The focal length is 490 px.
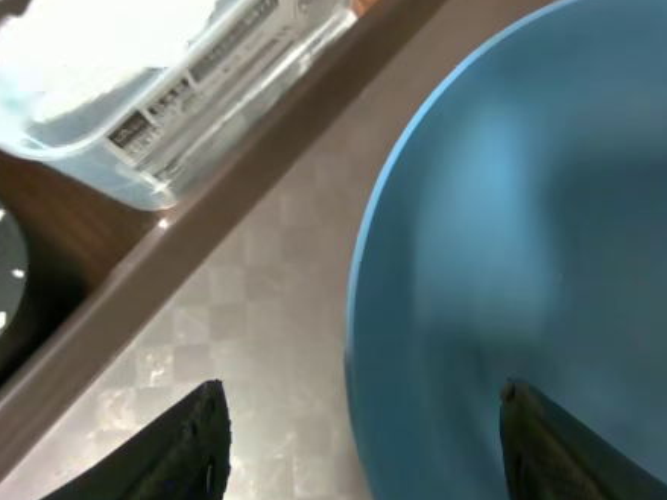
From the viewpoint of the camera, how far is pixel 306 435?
16.1cm

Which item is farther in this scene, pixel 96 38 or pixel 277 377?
pixel 277 377

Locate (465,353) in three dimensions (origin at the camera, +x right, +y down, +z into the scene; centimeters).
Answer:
(4.1, 3.2, 15.0)

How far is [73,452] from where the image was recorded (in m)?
0.162

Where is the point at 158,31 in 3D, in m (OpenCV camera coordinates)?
(-0.035, -0.044, 0.099)

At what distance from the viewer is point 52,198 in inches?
6.84

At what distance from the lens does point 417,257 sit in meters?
0.142

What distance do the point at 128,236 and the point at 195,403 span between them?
0.103 metres

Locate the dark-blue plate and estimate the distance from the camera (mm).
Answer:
[602, 243], 160 mm

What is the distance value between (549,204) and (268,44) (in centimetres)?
10.1

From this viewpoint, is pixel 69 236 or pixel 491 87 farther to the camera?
pixel 69 236

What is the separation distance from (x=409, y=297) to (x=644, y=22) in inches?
4.00

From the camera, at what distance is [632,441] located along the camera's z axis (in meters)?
0.149

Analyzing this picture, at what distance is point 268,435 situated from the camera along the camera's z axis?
6.34 inches

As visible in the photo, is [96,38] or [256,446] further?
[256,446]

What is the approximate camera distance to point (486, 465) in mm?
143

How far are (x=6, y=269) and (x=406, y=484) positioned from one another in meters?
0.147

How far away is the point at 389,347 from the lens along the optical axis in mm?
133
